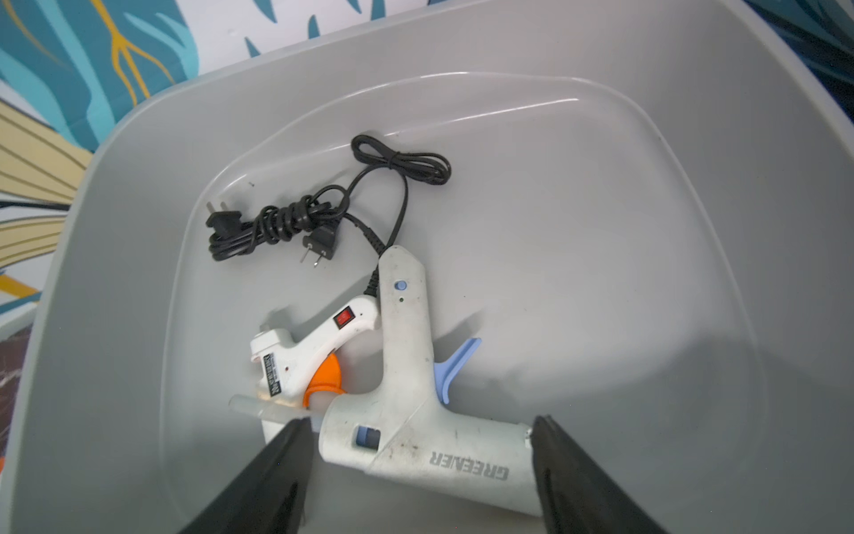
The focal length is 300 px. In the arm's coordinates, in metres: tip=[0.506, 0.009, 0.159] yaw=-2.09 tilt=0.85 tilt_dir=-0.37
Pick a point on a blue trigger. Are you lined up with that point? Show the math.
Blue trigger: pixel (445, 375)
Spot straight below the gripper: (449, 410)
Offset right in the picture: about -0.002 m
Offset up in the picture: about 0.020 m
Picture right, in the arm's axes = (cos(yaw), sin(yaw)) = (cos(-2.09), sin(-2.09)) = (-0.496, -0.868)
Picture up, in the arm's axes = (-sin(yaw), cos(yaw)) = (0.868, -0.496)
Move = offset right * picture right + offset up * picture up = -0.002 * (-0.496, -0.868) + 0.020 * (0.868, -0.496) = (0.018, -0.008) m
Goal = tip + move = (0.506, 0.009) + (0.018, -0.008) = (0.524, 0.001) m
Distance to move = sqrt(0.018^2 + (-0.008)^2) = 0.01970 m
Lined up (within 0.02 m)? 0.01970 < 0.02, so yes
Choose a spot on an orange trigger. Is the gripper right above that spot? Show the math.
Orange trigger: pixel (328, 374)
Spot straight below the gripper: (449, 410)
Offset right in the picture: about -0.093 m
Offset up in the picture: about 0.021 m
Picture right, in the arm's axes = (cos(yaw), sin(yaw)) = (cos(-2.09), sin(-2.09)) = (-0.496, -0.868)
Picture up, in the arm's axes = (-sin(yaw), cos(yaw)) = (0.868, -0.496)
Move = offset right * picture right + offset up * picture up = -0.093 * (-0.496, -0.868) + 0.021 * (0.868, -0.496) = (0.064, 0.070) m
Goal = tip + move = (0.506, 0.009) + (0.064, 0.070) = (0.570, 0.079) m
Distance to move = sqrt(0.064^2 + 0.070^2) = 0.095 m
Lined up (within 0.02 m)? 0.095 >= 0.02, so no
